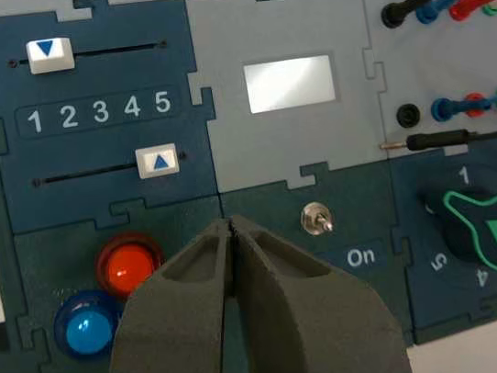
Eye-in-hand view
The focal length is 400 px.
Quick check: width of the metal toggle, in centimeters?
Answer:
1.7 centimeters
The twin knob at (x=46, y=50) is how far from the metal toggle at (x=315, y=217), in centimeters?
Answer:
15.3 centimeters
How far back from the lens is the red button, in centimeters?
Answer:
18.3 centimeters
Can you tell how far the twin knob at (x=46, y=50) is from the camera, in centimeters?
Answer:
16.8 centimeters
Now find how far the red button at (x=127, y=263) is from the green knob at (x=488, y=231). [centimeters]
Answer:
18.8 centimeters
